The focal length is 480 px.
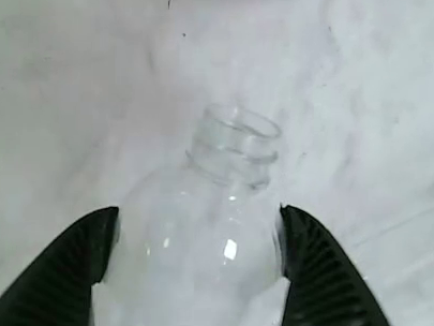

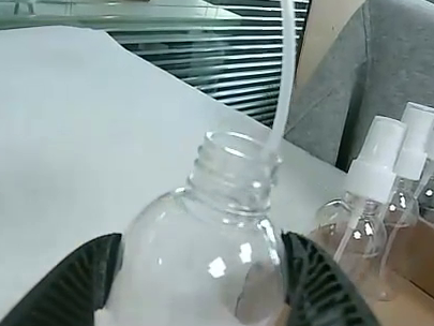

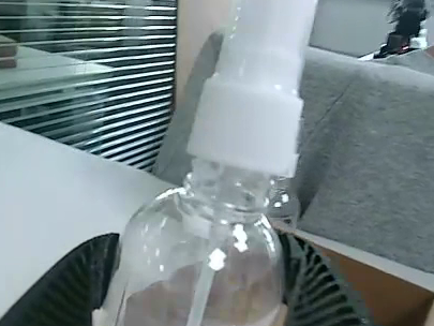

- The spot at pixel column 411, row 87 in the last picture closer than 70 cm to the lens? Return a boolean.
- true
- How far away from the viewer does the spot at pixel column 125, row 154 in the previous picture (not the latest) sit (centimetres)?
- 45.1 cm
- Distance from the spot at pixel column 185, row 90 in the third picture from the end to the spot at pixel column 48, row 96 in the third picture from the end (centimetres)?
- 5.0 cm
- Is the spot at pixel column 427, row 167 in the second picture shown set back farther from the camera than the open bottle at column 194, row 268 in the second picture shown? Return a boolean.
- true
